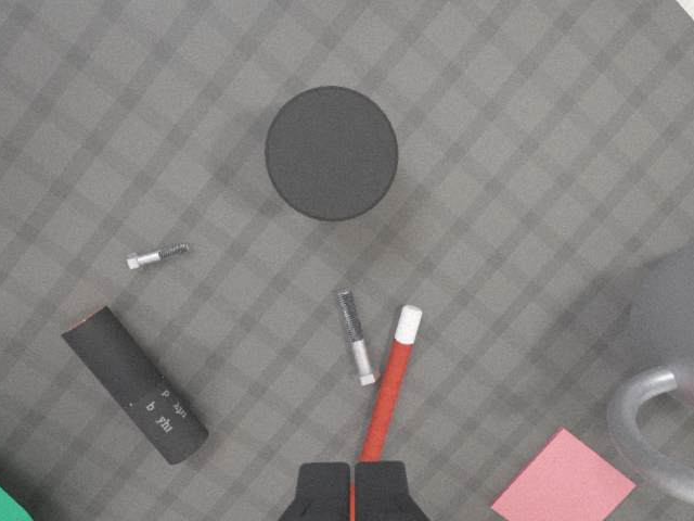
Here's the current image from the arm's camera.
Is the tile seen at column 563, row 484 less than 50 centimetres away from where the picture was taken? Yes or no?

yes

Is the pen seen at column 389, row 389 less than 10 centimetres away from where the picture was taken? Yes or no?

no

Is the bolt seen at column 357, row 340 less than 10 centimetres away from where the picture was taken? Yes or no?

no

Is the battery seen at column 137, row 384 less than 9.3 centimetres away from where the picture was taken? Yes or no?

no

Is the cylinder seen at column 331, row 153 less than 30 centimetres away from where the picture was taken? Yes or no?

yes

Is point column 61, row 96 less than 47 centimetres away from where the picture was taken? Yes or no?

yes

